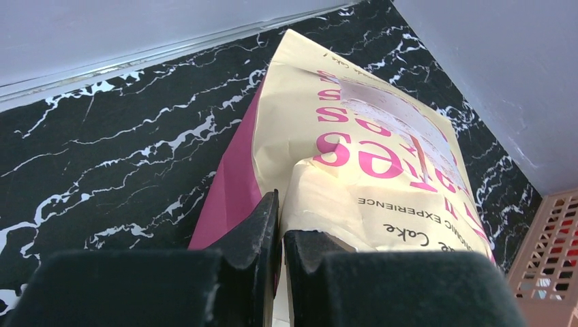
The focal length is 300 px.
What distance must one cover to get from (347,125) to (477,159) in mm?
432

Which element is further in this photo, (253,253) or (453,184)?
(453,184)

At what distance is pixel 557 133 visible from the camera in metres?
0.477

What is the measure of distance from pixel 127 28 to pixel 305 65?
0.240 metres

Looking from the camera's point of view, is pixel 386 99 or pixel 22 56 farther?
pixel 22 56

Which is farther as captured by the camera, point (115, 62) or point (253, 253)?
point (115, 62)

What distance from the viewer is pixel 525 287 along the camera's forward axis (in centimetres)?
38.1

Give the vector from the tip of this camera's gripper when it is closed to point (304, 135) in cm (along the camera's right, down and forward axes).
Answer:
(1.3, -3.5, 0.6)

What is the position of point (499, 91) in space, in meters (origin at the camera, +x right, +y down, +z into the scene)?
(0.378, -0.131, 0.510)

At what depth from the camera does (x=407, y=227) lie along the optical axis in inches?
4.92

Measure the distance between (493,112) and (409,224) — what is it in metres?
0.530

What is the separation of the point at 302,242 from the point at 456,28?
0.590m

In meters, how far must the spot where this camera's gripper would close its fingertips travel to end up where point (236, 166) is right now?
0.038

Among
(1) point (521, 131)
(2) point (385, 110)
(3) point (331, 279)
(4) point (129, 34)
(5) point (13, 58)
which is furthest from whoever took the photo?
(1) point (521, 131)

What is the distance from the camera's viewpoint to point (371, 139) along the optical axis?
0.156m

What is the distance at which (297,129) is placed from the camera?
0.525ft

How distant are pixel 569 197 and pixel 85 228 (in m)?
0.675

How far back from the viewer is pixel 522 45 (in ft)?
1.510

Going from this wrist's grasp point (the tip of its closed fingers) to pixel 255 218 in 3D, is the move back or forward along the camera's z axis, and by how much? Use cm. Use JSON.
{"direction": "back", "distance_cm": 3.8}

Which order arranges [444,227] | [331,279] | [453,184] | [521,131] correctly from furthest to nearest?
1. [521,131]
2. [453,184]
3. [444,227]
4. [331,279]

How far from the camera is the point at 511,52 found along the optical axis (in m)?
0.473

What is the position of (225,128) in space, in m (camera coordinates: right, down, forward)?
(-0.067, -0.044, 0.345)

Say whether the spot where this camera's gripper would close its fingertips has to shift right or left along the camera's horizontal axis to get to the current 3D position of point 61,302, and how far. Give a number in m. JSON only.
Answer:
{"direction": "left", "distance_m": 0.021}

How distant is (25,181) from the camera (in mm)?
260

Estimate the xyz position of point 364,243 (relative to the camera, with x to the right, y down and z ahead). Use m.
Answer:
(0.032, 0.030, 0.115)

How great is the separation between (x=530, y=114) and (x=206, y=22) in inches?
21.27

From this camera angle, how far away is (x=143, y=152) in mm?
304
